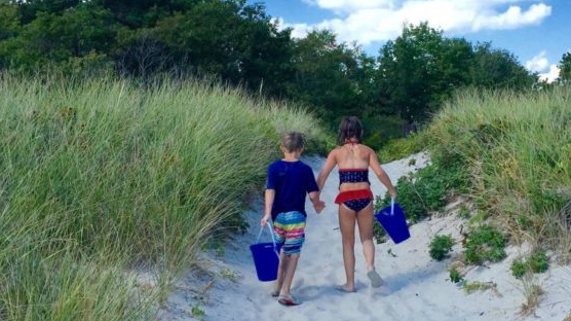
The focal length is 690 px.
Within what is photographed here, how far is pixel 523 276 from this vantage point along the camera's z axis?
6.80 m

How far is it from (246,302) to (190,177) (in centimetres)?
197

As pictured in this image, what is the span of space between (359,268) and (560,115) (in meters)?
3.48

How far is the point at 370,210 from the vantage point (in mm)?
7218

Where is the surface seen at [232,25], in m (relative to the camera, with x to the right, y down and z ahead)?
(-2.31, -6.03, 31.59)

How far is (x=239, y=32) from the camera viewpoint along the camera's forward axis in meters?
31.3

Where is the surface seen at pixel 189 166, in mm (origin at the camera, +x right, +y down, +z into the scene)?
(-1111, 66, 8373)

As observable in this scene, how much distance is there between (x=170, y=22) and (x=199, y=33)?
1872mm

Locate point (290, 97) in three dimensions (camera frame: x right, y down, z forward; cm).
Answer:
(26, -313, 3469)

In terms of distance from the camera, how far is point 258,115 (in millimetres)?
15806

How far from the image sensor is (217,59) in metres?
31.5

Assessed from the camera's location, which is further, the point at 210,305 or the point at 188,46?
the point at 188,46

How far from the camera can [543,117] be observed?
9.30m

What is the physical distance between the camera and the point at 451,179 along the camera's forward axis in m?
9.79

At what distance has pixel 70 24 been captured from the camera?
3007 cm

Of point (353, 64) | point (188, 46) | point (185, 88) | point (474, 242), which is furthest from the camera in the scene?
point (353, 64)

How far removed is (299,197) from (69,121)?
351cm

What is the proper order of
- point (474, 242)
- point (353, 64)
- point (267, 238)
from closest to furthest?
point (474, 242)
point (267, 238)
point (353, 64)

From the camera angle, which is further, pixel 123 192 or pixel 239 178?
pixel 239 178

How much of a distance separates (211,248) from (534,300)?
363cm

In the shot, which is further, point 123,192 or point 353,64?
point 353,64

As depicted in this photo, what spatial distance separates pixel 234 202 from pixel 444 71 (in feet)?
114

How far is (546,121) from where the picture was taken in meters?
8.74
